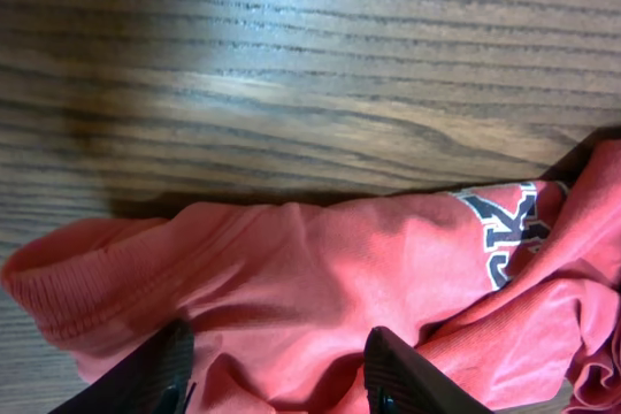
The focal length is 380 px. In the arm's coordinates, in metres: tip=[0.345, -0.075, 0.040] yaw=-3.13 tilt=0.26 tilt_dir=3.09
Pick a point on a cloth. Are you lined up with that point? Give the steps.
Cloth: at (314, 253)
Where the gripper would land: (266, 305)
Error right in the picture: about 0.016 m
Error up in the picture: about 0.011 m
Picture right, in the arm's axes = (cos(yaw), sin(yaw)) = (cos(-3.13), sin(-3.13)) = (-1.000, -0.012)
Picture up, in the arm's axes = (-sin(yaw), cos(yaw)) = (0.012, -1.000)
Move = error right * picture right + error up * picture up = 0.016 * (-1.000, -0.012) + 0.011 * (0.012, -1.000) = (-0.016, -0.011) m
New position = tip + move = (0.345, -0.075) + (-0.016, -0.011) = (0.329, -0.086) m
Length of the move = sqrt((-0.016)^2 + (-0.011)^2) = 0.019 m
Lined up (within 0.02 m)? 0.019 < 0.02, so yes
